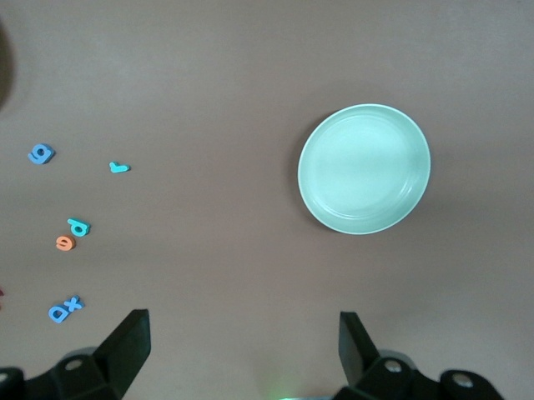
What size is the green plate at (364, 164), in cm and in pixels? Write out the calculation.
Actual size ≈ 19.6 cm
Opposite edges: (299, 169), (430, 169)
Size in the image = 430 - 299 = 131 px
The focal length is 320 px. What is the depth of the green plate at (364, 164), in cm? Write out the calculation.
Distance = focal length · actual size / size in the image = 320 · 19.6 / 131 = 47.9 cm
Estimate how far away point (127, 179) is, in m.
0.502
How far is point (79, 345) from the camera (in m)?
0.594
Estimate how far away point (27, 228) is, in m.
0.523
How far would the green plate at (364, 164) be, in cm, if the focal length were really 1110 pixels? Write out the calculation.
Distance = focal length · actual size / size in the image = 1110 · 19.6 / 131 = 166.1 cm
